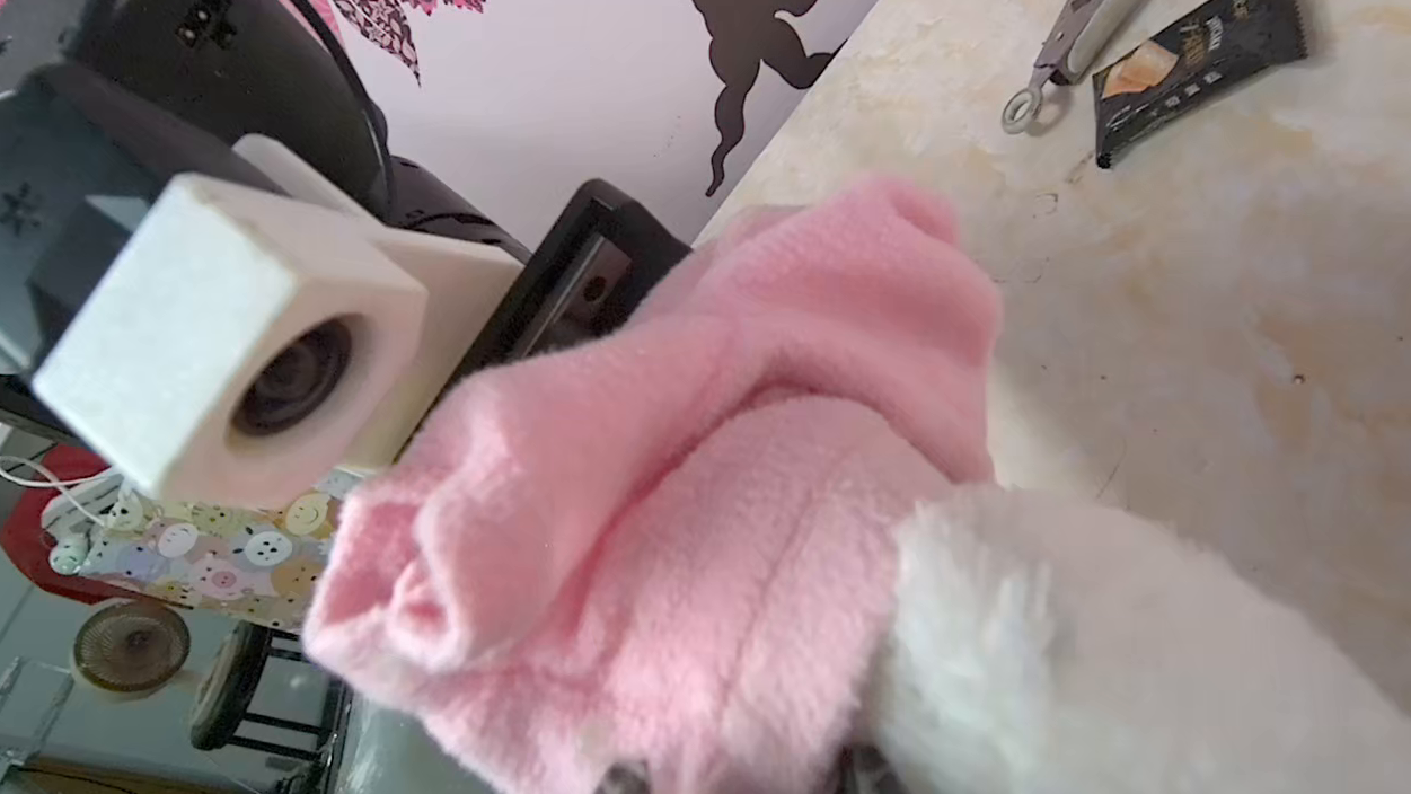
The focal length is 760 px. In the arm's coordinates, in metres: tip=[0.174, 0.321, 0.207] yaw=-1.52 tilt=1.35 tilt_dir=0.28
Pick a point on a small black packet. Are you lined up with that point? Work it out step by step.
Small black packet: at (1240, 33)
Where the gripper would land, going straight down: (730, 790)
Offset right in the picture ≈ 0.125 m
Offset up in the picture ≈ 0.266 m
Picture right, in the arm's axes = (cos(yaw), sin(yaw)) = (cos(-1.52), sin(-1.52)) = (0.051, -0.999)
Picture up, in the arm's axes = (-sin(yaw), cos(yaw)) = (0.999, 0.051)
Move = offset right * picture right + offset up * picture up = 0.125 * (0.051, -0.999) + 0.266 * (0.999, 0.051) = (0.272, -0.111) m
Target = tip + move = (0.174, 0.321) + (0.272, -0.111) = (0.446, 0.210) m
Length of the move = sqrt(0.272^2 + (-0.111)^2) = 0.294 m
Lined up (within 0.02 m)? 0.294 >= 0.02, so no
